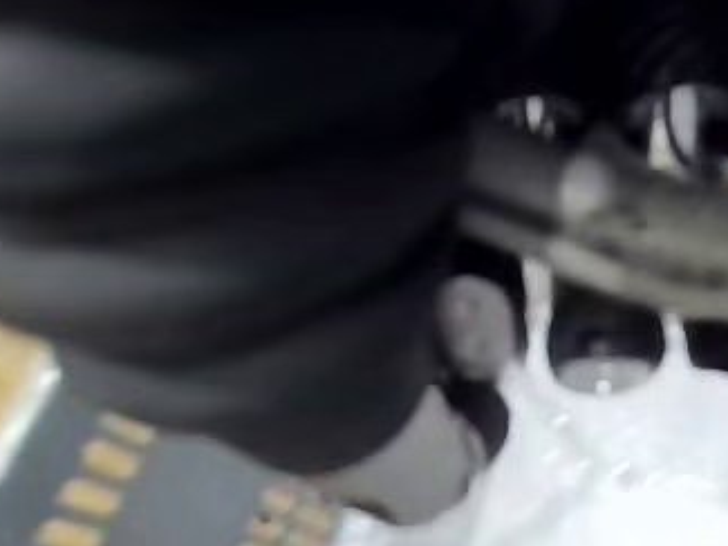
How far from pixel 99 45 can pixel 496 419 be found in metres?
0.084

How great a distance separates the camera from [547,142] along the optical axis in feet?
0.252

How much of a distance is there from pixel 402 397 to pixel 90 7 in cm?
4.9

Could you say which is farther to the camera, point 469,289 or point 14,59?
point 469,289

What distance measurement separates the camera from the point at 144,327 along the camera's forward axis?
0.201ft

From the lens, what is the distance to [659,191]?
0.070 meters

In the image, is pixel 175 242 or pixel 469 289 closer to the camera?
pixel 175 242

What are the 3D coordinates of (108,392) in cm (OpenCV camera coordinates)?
(-2.4, 1.2, 7.0)

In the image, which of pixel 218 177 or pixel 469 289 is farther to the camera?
pixel 469 289

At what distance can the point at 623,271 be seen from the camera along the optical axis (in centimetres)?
7.2

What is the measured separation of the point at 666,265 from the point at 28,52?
0.190 feet

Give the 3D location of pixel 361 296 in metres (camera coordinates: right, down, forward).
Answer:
(0.000, 0.002, 0.068)

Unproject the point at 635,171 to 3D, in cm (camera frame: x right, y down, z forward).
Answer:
(2.9, -1.1, 7.2)

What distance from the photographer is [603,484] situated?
0.330 meters

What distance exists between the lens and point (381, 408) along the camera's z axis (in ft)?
0.259

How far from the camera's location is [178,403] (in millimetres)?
70

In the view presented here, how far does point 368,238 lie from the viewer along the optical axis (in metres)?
0.063

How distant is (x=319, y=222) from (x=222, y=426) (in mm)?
26

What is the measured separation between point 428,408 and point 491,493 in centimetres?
28.7

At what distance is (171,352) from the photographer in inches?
2.53
